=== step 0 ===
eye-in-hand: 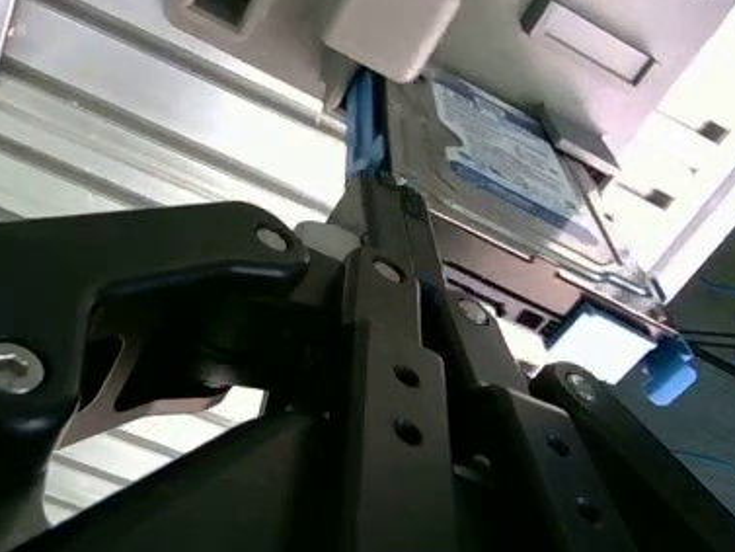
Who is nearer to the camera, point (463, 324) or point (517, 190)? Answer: Point (463, 324) is nearer the lens.
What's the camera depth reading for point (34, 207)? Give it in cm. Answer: 38.7 centimetres.
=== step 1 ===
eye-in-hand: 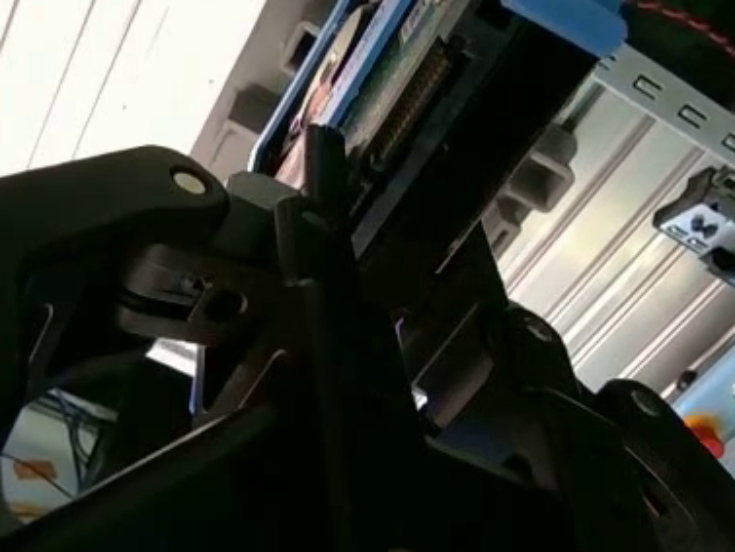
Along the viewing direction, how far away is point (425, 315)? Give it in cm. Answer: I'd estimate 14.1 centimetres.
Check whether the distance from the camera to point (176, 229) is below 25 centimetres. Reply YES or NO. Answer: YES
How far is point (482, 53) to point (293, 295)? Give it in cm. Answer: I get 5.4 centimetres.
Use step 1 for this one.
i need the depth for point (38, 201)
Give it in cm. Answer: Maybe 9.1 centimetres.
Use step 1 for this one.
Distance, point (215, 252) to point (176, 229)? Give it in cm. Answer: The distance is about 0.7 centimetres.
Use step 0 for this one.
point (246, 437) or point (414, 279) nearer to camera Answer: Closer: point (246, 437)
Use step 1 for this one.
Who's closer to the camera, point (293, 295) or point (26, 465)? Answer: Going with point (293, 295).
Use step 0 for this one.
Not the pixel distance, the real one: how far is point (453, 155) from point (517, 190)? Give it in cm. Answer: It comes to 2.5 centimetres.
